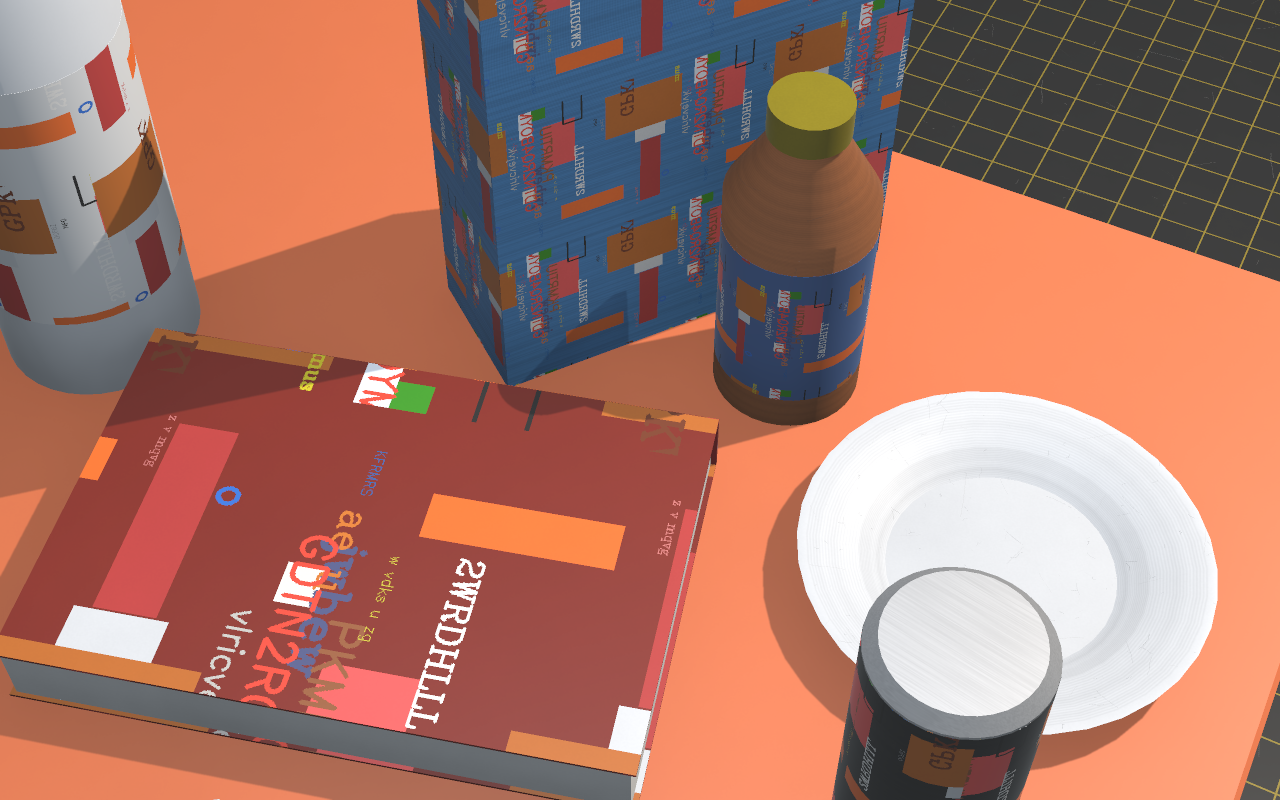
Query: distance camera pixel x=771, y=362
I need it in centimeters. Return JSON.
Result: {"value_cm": 67.4}
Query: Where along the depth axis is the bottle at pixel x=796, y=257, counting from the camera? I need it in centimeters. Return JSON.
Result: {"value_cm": 63.1}
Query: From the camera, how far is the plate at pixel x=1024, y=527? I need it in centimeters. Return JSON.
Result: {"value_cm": 66.5}
